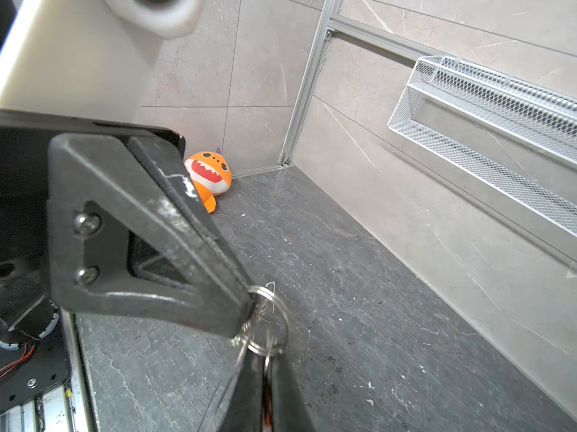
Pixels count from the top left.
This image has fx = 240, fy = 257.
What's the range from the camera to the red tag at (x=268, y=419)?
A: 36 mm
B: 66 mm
B
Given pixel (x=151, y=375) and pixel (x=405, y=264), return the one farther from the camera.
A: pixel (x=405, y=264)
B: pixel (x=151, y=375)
A
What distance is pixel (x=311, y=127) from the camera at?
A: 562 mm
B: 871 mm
B
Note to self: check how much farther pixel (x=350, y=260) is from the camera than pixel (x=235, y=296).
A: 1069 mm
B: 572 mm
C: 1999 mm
B
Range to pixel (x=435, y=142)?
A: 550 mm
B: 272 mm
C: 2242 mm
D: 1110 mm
A
